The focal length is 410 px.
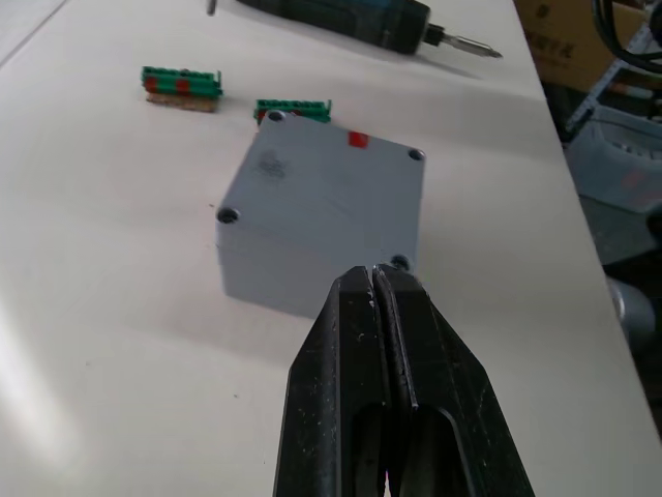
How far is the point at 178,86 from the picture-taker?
0.256 metres

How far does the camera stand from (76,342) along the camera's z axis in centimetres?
17.3

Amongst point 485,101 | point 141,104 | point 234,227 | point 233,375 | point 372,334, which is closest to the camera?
point 372,334

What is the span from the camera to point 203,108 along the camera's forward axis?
0.263m

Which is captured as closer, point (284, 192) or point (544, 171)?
point (284, 192)

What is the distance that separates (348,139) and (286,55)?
0.538ft

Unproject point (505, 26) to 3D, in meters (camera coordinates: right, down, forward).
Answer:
(0.169, -0.215, 0.393)

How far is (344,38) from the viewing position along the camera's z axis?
0.340 meters

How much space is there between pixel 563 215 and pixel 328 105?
0.168 meters

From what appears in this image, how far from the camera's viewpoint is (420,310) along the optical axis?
72mm

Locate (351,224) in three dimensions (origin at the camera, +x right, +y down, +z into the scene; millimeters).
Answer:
(8, -9, 160)

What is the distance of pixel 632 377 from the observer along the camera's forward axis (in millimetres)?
204

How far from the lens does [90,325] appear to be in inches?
7.02

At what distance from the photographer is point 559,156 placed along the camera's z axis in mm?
295

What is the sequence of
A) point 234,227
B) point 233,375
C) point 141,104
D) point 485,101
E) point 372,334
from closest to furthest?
point 372,334 → point 234,227 → point 233,375 → point 141,104 → point 485,101

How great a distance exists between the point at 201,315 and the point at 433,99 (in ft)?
0.767

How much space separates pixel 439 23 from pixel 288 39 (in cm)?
14.9

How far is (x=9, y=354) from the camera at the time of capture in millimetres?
167

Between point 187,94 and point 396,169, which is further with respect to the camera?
point 187,94

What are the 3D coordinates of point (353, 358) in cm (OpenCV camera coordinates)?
(0.3, 1.7, 6.3)

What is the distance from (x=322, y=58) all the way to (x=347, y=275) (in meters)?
0.279

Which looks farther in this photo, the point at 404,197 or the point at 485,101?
the point at 485,101

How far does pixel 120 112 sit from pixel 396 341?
256mm
